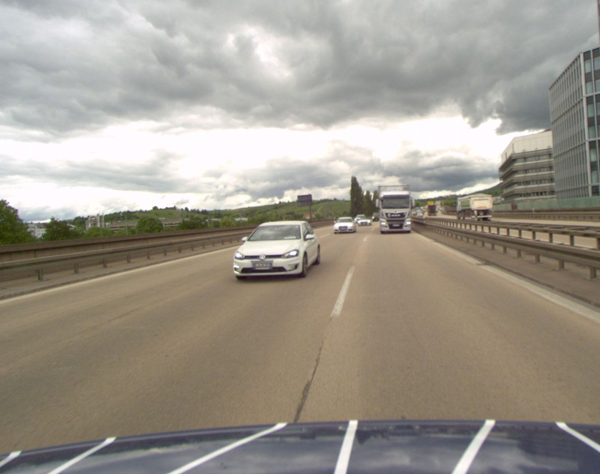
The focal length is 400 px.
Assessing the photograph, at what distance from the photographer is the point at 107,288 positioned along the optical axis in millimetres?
11485

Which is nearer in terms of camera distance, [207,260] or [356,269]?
[356,269]

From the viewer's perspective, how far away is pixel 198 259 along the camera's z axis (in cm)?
1813

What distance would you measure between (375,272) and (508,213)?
53.2 m

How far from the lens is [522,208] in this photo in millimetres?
52413

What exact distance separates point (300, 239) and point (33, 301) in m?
6.17

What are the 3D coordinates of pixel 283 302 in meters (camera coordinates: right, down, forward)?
(-0.24, 1.28, 8.15)

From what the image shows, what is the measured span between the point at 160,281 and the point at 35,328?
4.54 m

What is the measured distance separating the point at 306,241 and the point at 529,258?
6.63 metres

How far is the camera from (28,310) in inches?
360

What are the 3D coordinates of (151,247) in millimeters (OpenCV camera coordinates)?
(-5584, 353, 16720)

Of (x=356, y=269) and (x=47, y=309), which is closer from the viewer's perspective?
(x=47, y=309)

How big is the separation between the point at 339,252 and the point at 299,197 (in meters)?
40.8

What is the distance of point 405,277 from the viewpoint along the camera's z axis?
9938 millimetres

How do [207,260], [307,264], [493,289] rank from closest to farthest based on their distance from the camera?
[493,289] < [307,264] < [207,260]

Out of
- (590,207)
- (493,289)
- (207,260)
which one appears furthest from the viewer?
(590,207)

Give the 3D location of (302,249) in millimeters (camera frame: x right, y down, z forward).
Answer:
(160, 304, 10514)

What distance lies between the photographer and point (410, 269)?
11329mm

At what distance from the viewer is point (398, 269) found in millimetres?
11548

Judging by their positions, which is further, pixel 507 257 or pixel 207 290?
pixel 507 257

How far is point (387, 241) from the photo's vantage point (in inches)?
888

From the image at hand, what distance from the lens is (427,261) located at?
1286 cm

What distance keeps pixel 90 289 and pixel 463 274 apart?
9.65 metres
